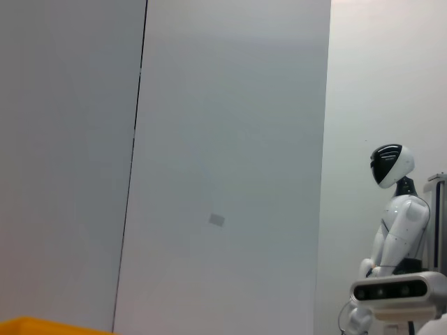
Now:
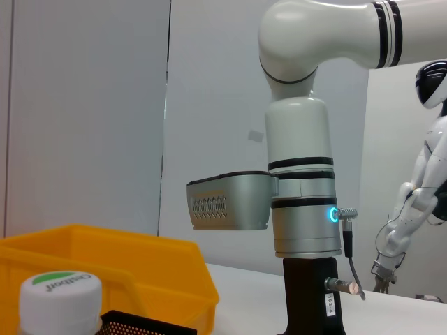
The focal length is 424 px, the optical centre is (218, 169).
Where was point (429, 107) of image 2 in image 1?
[384, 187]
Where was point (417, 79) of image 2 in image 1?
[371, 160]
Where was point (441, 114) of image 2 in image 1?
[395, 194]
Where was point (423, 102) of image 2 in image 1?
[378, 182]
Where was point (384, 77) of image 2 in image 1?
[342, 156]
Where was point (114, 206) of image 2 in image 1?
[69, 292]
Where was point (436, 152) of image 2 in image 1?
[393, 231]
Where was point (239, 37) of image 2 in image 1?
[202, 125]
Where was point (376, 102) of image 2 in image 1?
[336, 179]
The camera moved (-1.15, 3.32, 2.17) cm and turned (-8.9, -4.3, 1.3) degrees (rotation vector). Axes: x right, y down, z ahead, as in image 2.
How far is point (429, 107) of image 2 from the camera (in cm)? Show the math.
In image 1: (384, 187)
Lens distortion: small
Without the rotation = (384, 187) rotated by (8.9, 4.3, -1.3) degrees = (423, 116)
Parallax in y = 116 - 107 = 9 px, too small to triangulate
Depth: about 188.0 cm
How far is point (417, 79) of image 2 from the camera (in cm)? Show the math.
In image 1: (371, 160)
Lens distortion: small
Without the rotation = (371, 160) rotated by (8.9, 4.3, -1.3) degrees = (410, 88)
Parallax in y = 88 - 79 = 9 px, too small to triangulate
Depth: about 191.8 cm
